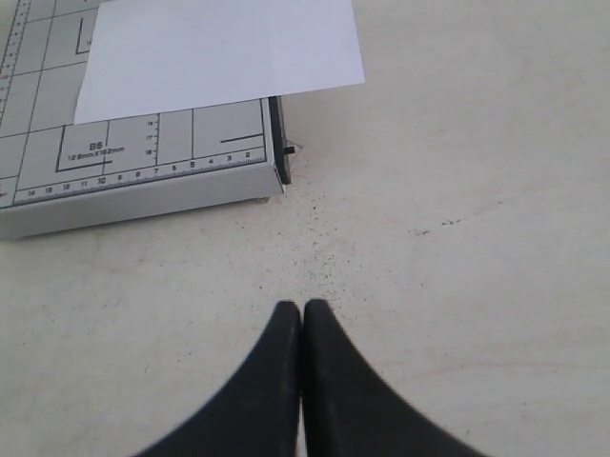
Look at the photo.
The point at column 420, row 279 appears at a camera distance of 9.3 inches.
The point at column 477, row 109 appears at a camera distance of 10.9 inches.
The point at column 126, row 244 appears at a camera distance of 10.7 inches.
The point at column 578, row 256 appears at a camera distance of 9.0 inches.
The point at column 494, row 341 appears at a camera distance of 8.6 inches.
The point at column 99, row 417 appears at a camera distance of 9.1 inches.
